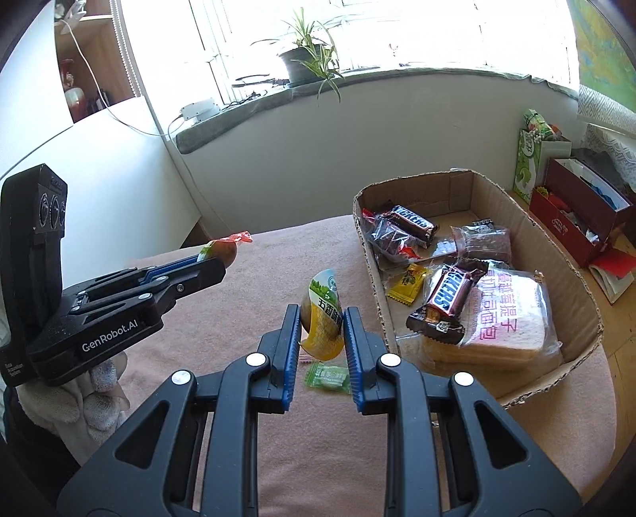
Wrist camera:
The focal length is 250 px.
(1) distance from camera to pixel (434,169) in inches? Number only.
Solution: 27.1
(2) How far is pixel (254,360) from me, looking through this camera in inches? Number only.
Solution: 3.0
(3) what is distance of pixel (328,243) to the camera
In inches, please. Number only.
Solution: 12.8
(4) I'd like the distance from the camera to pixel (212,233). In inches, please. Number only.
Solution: 35.5
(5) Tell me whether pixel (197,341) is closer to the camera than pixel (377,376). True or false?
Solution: false
